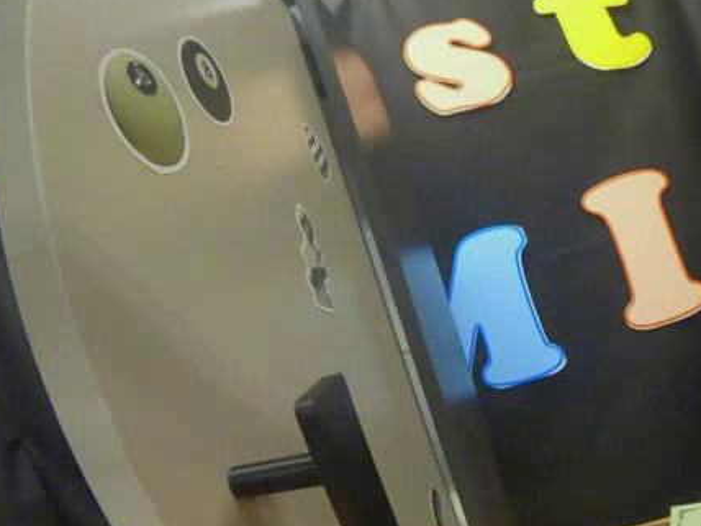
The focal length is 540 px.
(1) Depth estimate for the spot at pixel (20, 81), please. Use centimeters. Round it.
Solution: 11
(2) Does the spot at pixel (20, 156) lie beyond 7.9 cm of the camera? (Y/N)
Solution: Y
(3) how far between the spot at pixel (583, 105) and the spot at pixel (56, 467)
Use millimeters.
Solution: 1263
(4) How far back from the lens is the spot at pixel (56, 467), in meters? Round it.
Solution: 0.84
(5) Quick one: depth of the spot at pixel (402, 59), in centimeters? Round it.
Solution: 92
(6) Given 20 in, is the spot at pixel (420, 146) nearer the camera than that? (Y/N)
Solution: N
